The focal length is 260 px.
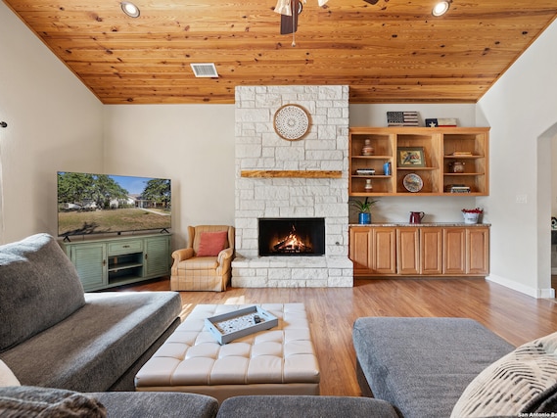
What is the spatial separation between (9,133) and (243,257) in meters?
3.10

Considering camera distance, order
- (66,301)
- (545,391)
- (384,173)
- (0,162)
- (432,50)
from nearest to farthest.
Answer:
(545,391) → (66,301) → (0,162) → (432,50) → (384,173)

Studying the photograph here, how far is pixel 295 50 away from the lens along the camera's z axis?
11.3 feet

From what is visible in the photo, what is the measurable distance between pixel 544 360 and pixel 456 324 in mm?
1132

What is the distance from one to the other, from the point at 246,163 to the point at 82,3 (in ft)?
8.40

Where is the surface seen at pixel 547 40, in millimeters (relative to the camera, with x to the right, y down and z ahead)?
(3226, -2015, 2961)

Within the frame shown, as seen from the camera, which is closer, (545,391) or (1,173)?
(545,391)

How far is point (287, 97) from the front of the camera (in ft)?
13.2

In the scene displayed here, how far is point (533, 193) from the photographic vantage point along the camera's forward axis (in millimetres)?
3169

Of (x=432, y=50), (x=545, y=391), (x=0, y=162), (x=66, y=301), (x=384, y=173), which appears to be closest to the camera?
(x=545, y=391)

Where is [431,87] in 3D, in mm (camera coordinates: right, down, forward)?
(2426, -1923, 3995)

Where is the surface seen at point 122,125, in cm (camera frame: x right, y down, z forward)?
(-263, -141, 450)

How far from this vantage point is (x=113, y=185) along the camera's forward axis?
378 centimetres

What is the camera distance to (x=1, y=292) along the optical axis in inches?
53.0

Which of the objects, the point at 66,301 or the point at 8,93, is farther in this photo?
the point at 8,93

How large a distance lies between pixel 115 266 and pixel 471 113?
6.12 m

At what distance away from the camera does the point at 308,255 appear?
4069 mm

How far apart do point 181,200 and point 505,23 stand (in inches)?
201

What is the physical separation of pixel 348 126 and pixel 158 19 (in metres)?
2.82

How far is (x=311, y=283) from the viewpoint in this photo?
3.66 m

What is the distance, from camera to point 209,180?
4.50 meters

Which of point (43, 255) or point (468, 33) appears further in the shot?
point (468, 33)

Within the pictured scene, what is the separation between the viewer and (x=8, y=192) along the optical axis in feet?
9.97
